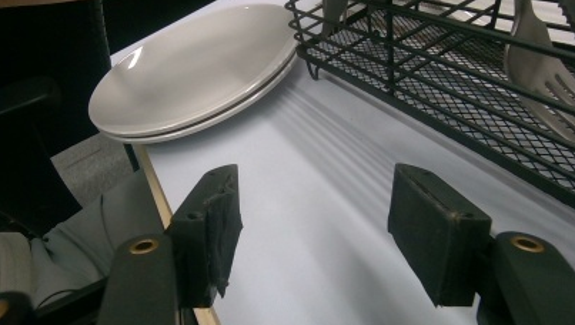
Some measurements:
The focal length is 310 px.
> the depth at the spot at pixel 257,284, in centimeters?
14.6
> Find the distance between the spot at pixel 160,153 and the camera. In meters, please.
0.238
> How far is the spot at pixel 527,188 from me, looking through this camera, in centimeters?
14.1
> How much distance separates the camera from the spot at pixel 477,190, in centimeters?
14.7
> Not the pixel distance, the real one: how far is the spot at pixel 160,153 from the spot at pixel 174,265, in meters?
0.194
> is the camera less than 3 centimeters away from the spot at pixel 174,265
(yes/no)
no
